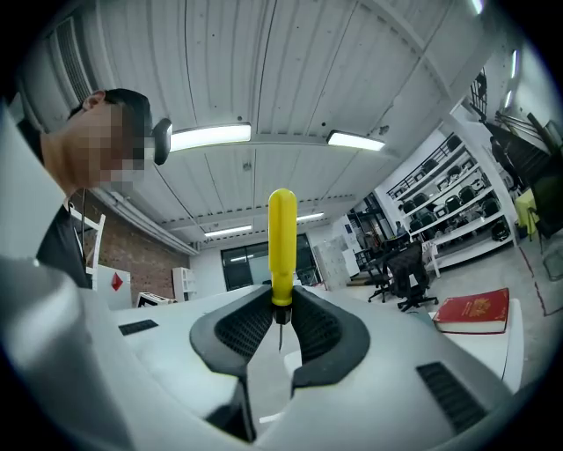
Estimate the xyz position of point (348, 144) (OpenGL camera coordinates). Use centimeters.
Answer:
(96.1, 111.9, -164.2)

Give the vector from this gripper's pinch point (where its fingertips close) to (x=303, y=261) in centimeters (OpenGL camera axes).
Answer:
(81.0, -141.7, -465.5)

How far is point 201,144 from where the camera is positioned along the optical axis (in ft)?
3.673

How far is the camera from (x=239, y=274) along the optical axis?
437.5cm

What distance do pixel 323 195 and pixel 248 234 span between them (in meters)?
2.945

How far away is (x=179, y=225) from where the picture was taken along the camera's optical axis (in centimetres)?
276.3

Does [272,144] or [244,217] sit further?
[244,217]

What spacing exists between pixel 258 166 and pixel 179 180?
1370mm

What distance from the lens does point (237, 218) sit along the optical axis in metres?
3.183

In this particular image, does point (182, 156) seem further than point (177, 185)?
No

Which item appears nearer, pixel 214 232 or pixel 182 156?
pixel 182 156

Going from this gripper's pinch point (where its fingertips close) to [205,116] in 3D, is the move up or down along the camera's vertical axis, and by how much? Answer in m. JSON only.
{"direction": "up", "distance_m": 1.259}

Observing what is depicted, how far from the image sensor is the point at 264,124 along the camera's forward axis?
149.9 centimetres

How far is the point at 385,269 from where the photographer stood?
6.933 feet

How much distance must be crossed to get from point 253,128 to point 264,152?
1.507 ft

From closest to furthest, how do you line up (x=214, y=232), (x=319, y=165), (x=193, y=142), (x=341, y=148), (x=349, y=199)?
(x=193, y=142) < (x=341, y=148) < (x=319, y=165) < (x=214, y=232) < (x=349, y=199)

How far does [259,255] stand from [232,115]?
4.354 metres

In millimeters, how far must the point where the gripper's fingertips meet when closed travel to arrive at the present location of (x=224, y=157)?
2135

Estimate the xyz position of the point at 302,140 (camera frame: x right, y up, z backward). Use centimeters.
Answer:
(28.0, 114.0, -168.8)

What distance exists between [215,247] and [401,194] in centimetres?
578.3

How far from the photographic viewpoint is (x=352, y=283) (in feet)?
13.649

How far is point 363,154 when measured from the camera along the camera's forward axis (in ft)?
8.070

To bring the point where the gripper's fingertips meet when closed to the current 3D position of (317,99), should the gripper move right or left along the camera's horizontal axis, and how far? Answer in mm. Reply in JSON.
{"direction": "right", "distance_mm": 451}

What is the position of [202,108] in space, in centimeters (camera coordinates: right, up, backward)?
(-88.0, 124.8, -107.1)

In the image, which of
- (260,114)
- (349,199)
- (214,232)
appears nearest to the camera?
(260,114)

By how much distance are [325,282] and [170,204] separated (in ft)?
16.936

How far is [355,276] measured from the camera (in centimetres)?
462.9
